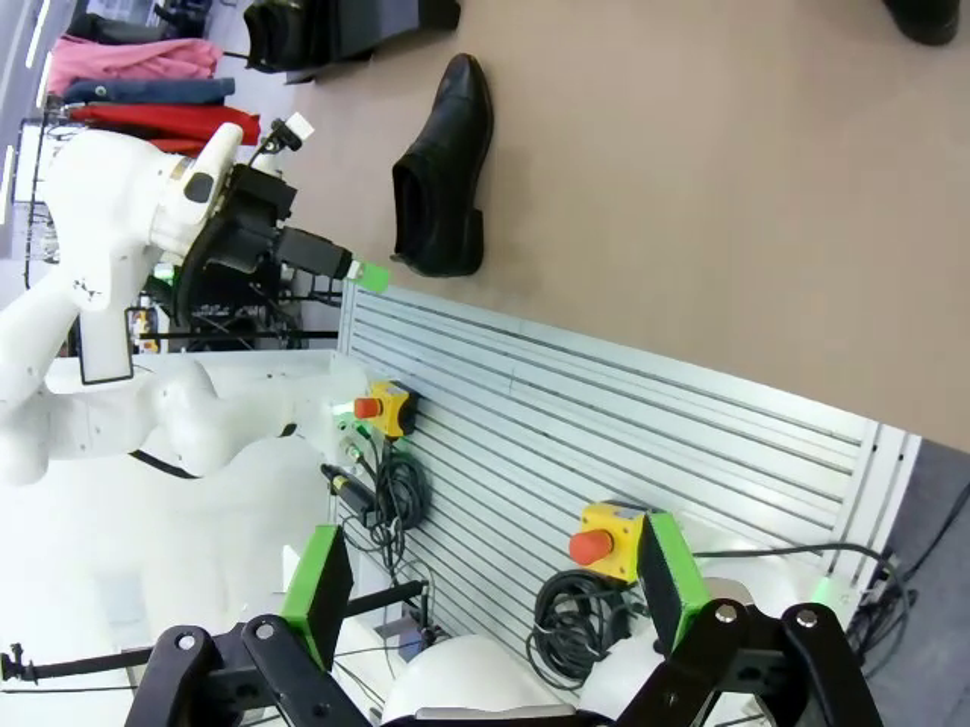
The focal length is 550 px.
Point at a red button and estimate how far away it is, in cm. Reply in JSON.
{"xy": [591, 546], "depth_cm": 58.7}
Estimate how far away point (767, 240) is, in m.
0.387
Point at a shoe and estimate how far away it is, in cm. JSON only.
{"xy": [435, 177], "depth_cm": 56.6}
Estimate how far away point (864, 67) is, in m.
0.303
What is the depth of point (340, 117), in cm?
86.7
